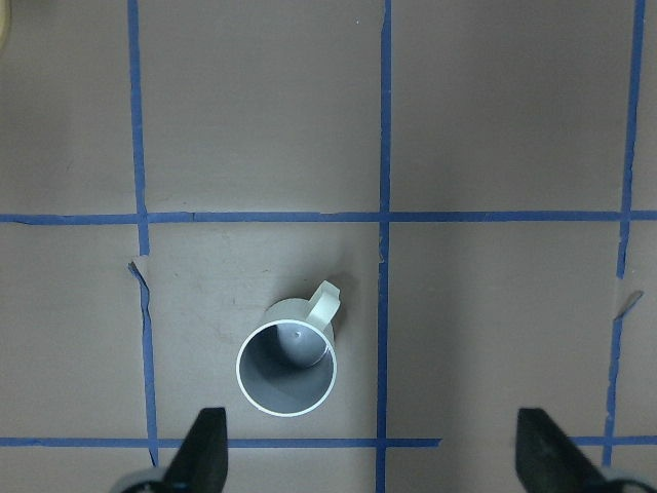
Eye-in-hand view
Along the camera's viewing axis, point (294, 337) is 47 centimeters out.
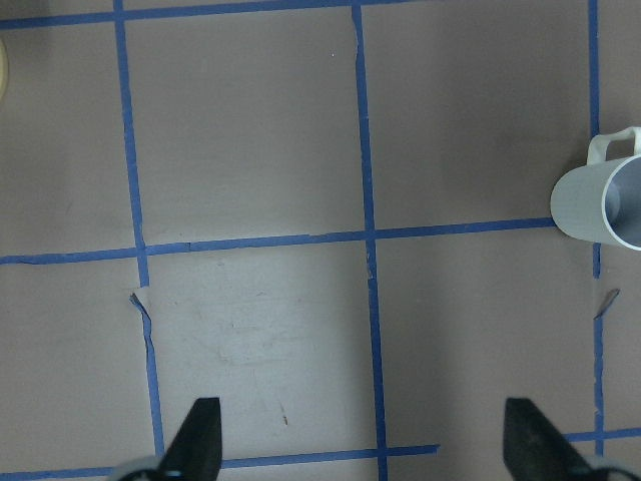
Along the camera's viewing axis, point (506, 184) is 48 centimeters out.
